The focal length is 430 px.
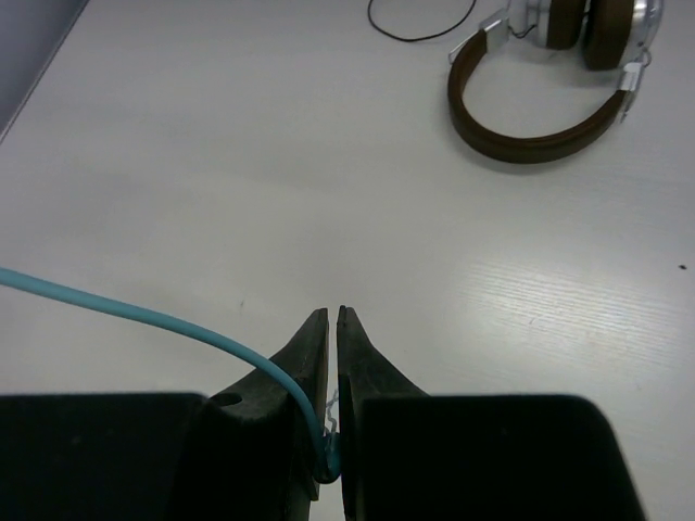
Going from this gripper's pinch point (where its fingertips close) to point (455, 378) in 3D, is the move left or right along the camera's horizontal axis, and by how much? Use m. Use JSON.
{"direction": "right", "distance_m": 0.087}

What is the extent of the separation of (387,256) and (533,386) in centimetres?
15.6

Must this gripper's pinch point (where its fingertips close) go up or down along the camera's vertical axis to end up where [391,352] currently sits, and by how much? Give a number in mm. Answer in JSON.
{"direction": "down", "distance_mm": 53}

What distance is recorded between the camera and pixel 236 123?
0.475 metres

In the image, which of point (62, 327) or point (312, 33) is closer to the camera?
point (62, 327)

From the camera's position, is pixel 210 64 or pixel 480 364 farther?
pixel 210 64

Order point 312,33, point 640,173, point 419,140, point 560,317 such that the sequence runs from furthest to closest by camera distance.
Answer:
point 312,33, point 419,140, point 640,173, point 560,317

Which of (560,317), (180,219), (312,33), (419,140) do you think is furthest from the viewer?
(312,33)

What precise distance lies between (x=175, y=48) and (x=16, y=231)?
0.962 ft

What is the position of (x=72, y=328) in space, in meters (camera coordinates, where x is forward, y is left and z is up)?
(0.430, 0.281, -0.065)

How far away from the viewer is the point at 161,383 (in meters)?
0.387

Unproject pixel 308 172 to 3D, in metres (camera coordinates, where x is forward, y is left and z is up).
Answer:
(0.430, 0.041, 0.092)

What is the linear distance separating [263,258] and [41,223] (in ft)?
0.944

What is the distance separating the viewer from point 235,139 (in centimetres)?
46.6

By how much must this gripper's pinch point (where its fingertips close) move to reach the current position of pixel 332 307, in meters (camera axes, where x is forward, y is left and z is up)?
(0.226, 0.009, -0.019)

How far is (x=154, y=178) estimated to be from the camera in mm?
474

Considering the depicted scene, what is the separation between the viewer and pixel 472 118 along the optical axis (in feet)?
1.231

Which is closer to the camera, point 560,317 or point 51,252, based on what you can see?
point 560,317

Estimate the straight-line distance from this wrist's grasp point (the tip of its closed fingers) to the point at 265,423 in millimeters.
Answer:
108

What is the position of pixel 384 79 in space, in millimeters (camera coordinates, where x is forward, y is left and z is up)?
(448, -37, 193)

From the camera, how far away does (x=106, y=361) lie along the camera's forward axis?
407 millimetres

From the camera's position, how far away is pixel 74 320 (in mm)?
432

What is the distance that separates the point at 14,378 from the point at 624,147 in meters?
0.613

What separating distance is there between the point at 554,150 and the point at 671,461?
9.47 inches

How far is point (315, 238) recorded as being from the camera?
403mm

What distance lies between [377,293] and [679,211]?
0.817ft

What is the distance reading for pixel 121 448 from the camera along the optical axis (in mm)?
31
